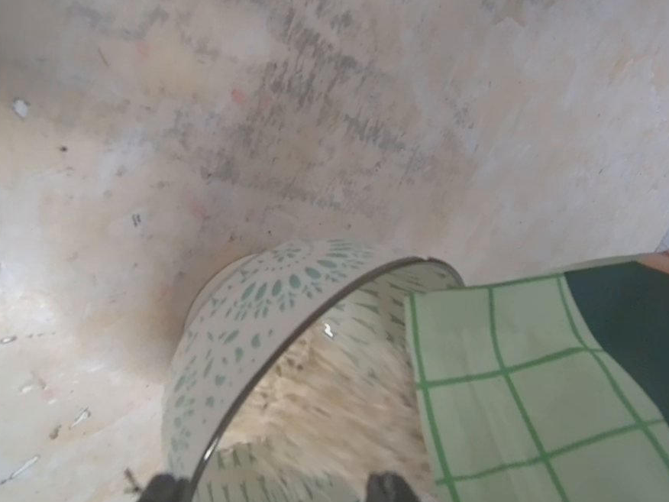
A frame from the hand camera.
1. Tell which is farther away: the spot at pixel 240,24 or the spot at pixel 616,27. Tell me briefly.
the spot at pixel 616,27
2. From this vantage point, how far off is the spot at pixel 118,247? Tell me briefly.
15 cm from the camera.
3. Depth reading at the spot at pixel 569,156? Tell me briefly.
Estimated at 35 cm.
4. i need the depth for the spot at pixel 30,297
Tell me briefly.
It's roughly 14 cm from the lens.
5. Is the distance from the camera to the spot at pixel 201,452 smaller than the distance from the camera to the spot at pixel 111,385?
Yep.
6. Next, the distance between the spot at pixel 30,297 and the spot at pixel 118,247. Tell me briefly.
Somewhere around 3 cm.
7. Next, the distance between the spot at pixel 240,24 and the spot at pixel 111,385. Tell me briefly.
12 cm
